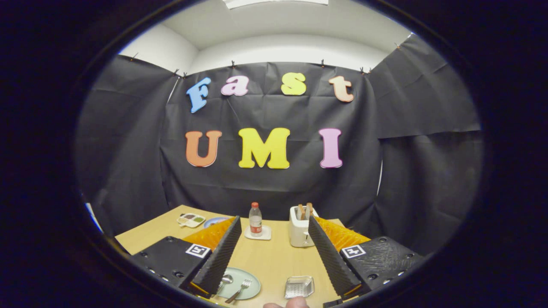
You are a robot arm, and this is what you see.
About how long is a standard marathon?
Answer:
A standard marathon is about 42.2 kilometres long.
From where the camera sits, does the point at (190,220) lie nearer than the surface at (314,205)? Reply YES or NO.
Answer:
YES
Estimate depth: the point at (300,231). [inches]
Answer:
around 18.5 inches
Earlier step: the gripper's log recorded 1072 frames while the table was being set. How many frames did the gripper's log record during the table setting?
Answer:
The log recorded 1072 frames.
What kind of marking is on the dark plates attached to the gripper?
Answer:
Black-and-white square fiducial tags
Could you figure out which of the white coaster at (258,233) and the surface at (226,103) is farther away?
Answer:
the surface at (226,103)
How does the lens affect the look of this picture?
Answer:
It looks like a fisheye view, with a rounded image surrounded by black edges.
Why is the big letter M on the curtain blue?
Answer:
It isn't blue; it's yellow.
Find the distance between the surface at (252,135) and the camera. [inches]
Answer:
around 36.7 inches
